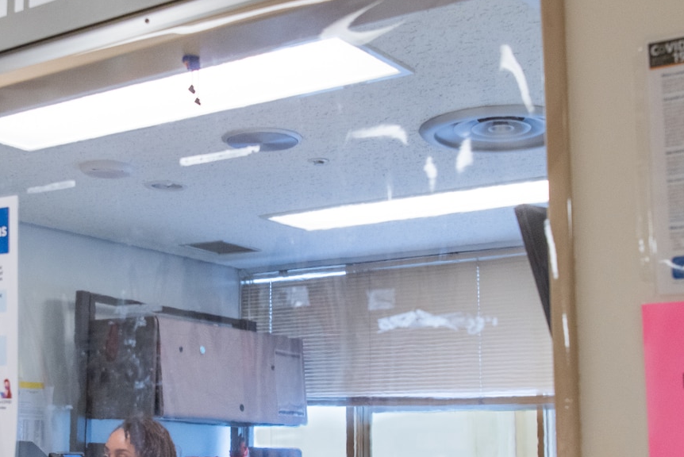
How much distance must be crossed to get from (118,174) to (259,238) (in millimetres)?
393

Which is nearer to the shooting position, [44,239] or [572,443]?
[572,443]

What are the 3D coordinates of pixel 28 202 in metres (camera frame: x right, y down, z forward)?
(-0.64, -0.05, 2.13)

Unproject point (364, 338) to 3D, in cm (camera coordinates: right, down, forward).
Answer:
(5, 25, 240)

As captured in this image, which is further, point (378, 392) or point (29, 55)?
point (378, 392)

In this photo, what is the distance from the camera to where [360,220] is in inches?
99.3

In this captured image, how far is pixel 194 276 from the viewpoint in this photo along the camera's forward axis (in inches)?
106

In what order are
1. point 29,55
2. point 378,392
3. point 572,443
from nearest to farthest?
point 572,443 < point 29,55 < point 378,392

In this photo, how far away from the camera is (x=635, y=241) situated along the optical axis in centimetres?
133

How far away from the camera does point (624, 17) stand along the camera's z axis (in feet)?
4.53

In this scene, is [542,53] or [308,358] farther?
[308,358]

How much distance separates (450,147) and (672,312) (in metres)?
0.99

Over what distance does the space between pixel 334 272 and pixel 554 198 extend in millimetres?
1191

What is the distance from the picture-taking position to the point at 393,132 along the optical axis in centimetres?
246

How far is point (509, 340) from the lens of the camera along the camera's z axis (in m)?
2.08

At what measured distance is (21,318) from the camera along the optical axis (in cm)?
210

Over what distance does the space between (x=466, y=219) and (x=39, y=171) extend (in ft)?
3.01

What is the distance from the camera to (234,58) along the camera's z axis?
1868 millimetres

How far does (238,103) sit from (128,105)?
253mm

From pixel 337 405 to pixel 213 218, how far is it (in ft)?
2.23

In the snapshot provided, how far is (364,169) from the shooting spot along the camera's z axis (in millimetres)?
2549

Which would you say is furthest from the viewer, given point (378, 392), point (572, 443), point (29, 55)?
point (378, 392)

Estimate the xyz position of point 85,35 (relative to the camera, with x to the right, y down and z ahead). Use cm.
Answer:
(-45, -34, 187)
